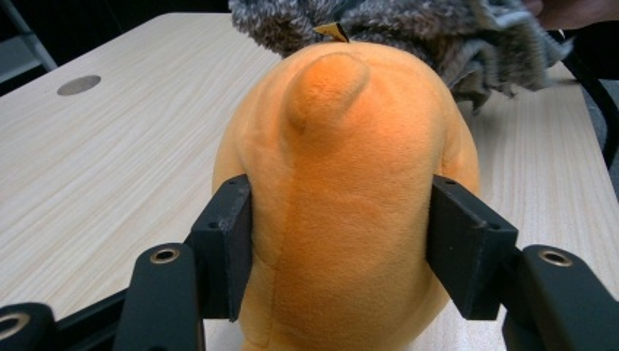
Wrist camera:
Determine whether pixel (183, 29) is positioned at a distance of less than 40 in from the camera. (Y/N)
Y
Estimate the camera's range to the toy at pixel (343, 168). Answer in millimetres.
79 mm
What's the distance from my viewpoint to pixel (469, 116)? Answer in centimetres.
25.7 cm
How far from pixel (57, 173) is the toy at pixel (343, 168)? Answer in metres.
0.286 m
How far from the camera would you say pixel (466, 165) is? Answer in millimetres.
107 mm
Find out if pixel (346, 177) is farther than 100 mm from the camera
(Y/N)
N
